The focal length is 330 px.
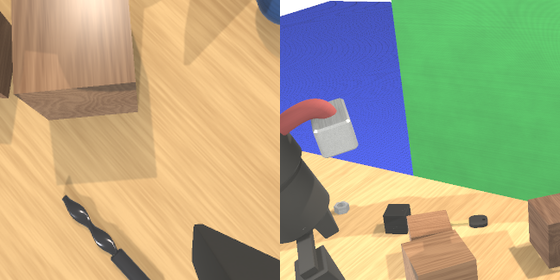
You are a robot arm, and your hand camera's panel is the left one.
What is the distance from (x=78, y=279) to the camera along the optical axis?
0.175 meters

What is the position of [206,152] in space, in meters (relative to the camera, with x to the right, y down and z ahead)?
(0.036, 0.007, 0.185)

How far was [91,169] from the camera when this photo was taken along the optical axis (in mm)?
184

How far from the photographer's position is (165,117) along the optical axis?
0.616 ft

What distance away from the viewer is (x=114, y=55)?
0.138 metres

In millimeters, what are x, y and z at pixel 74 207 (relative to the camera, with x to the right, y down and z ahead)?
(-36, 37, 175)

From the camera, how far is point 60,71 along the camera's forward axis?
0.138 m

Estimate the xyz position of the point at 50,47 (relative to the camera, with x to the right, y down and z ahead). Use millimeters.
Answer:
(-39, -40, 139)

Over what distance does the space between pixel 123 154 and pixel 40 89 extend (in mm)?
66

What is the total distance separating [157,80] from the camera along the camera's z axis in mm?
191

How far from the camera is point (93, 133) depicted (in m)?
0.187

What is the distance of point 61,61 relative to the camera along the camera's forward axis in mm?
138

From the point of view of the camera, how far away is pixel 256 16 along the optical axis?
0.196 m
